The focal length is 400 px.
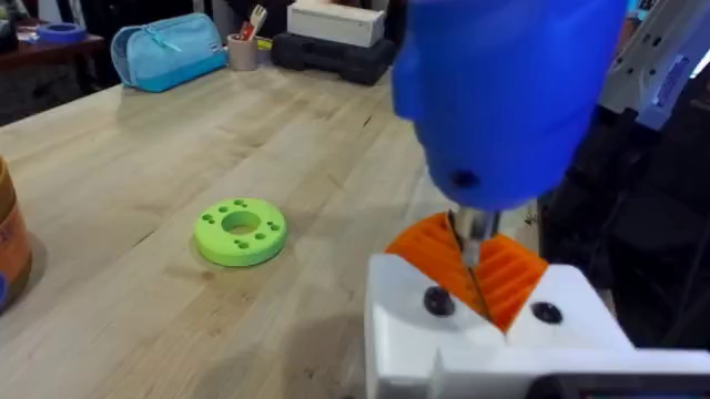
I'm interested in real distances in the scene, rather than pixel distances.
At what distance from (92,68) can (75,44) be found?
125.8 cm

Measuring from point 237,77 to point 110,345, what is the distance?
0.604 metres

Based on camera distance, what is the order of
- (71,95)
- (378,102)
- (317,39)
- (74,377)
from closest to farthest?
(74,377) → (378,102) → (317,39) → (71,95)

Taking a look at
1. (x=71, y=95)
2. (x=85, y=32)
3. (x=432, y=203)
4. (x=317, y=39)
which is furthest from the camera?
(x=71, y=95)

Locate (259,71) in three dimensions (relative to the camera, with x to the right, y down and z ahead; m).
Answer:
(-0.189, -0.270, 0.824)

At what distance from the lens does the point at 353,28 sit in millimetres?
818

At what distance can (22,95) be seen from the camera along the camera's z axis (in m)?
2.221

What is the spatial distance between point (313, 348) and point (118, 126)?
456 mm

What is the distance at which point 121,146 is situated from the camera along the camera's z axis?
531 mm

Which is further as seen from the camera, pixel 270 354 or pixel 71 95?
pixel 71 95

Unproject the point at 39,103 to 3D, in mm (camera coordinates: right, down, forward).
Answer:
(-1683, -539, 2174)

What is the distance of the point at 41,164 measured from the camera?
478 mm

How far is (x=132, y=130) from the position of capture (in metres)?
0.570

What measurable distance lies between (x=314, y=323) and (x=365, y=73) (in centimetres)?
59.9

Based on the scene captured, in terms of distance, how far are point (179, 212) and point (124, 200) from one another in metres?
0.064

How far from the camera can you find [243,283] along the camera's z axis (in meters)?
0.362

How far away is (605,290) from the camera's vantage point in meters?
0.415

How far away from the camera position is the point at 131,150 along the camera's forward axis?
20.70 inches

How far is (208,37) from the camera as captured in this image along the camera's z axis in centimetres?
76.6

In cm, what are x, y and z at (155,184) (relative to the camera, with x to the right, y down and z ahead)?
(-22.8, -2.2, 47.0)

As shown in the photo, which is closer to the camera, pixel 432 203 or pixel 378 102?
pixel 432 203

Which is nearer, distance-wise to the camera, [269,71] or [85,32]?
[269,71]

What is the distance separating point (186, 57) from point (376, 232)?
0.510 m
